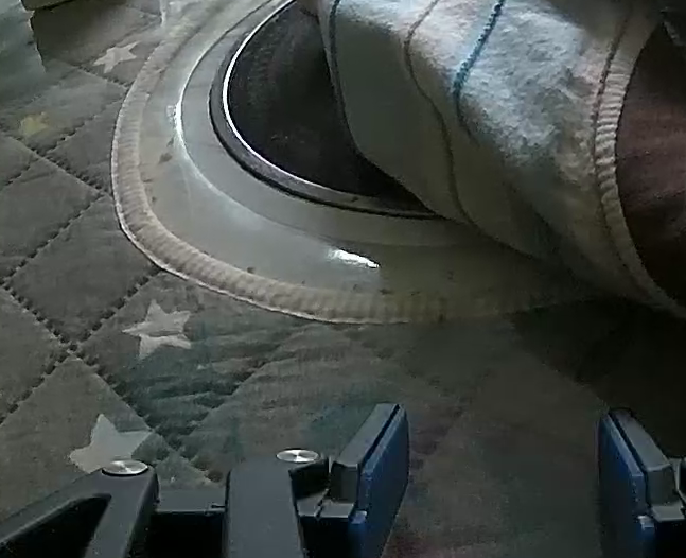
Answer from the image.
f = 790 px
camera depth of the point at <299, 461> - 11.4 centimeters
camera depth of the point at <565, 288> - 20.6 centimeters
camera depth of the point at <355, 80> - 25.6 centimeters
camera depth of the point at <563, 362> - 19.0 centimeters
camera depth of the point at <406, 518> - 16.9 centimeters
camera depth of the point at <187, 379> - 21.4 centimeters
